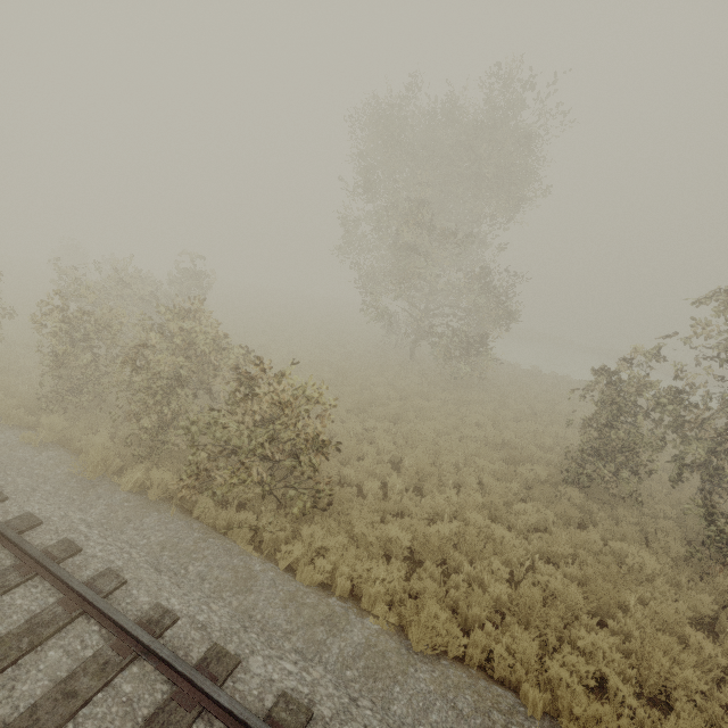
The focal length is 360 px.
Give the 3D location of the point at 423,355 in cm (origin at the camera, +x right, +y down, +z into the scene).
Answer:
(398, -57, 2425)

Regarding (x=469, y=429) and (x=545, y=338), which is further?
(x=545, y=338)

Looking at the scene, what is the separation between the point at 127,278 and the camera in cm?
1495

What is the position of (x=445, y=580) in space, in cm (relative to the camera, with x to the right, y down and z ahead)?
(155, 413, 694)

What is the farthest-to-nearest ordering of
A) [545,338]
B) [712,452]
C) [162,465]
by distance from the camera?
[545,338], [712,452], [162,465]

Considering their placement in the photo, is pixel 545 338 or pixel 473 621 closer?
pixel 473 621

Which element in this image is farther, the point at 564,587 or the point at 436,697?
the point at 564,587

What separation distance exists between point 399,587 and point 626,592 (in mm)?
4555

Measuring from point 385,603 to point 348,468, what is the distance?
13.8 feet

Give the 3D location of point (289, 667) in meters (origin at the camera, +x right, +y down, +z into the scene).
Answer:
(-0.91, 3.70, 4.45)

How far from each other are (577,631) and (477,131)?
16930 millimetres

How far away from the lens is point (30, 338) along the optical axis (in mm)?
16047

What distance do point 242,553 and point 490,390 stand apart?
1556 centimetres

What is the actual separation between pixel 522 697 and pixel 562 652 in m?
1.17

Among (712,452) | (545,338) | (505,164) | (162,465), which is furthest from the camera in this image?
(545,338)

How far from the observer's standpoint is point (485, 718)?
4344mm

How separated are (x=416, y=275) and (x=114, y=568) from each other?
15.3m

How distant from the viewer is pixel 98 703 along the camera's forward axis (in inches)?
150

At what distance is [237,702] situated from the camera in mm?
3793

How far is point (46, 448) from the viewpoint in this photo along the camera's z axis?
26.9ft

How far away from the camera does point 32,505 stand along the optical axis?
6.27 meters

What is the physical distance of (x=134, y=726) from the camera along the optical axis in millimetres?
3664
